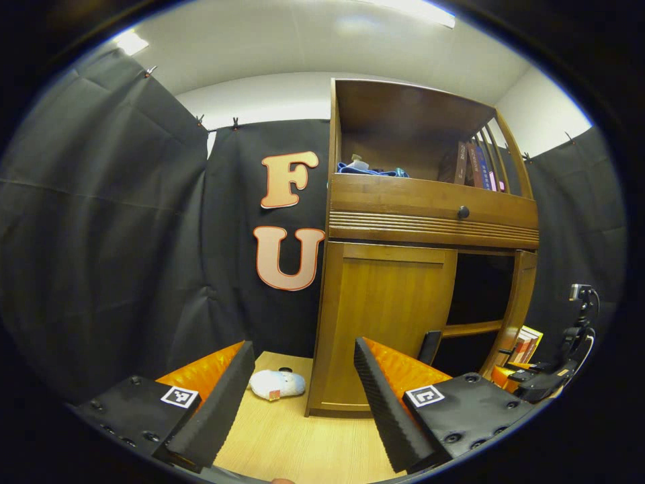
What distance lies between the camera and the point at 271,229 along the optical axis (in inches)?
37.42

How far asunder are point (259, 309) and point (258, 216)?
512mm

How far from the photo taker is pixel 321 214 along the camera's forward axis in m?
0.93

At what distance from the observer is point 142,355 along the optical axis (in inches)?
19.72

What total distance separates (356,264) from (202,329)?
865 millimetres

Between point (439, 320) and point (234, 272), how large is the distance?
906mm

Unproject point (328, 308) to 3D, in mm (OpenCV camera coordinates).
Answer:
(15, 152, 416)

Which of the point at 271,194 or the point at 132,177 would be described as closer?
the point at 132,177

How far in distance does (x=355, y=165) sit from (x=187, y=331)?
40.01 inches

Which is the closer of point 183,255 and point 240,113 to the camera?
point 183,255

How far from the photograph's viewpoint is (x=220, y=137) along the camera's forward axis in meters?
1.00

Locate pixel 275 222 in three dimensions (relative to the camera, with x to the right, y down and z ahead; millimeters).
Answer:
(-211, -100, 956)

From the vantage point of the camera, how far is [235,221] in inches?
38.95

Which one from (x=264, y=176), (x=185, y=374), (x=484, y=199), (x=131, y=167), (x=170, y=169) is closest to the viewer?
(x=185, y=374)

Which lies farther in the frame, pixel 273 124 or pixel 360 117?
pixel 273 124

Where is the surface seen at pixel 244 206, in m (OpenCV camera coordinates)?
(-0.380, -0.198, 0.987)

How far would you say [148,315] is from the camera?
1.920 feet

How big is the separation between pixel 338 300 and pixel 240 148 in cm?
105.1

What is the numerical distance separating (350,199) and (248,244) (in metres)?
0.69

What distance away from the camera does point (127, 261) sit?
0.52m

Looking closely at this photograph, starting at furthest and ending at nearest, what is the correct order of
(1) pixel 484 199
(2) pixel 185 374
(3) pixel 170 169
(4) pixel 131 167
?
(3) pixel 170 169, (4) pixel 131 167, (1) pixel 484 199, (2) pixel 185 374

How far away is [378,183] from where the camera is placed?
1.392 ft

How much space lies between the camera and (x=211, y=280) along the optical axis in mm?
910
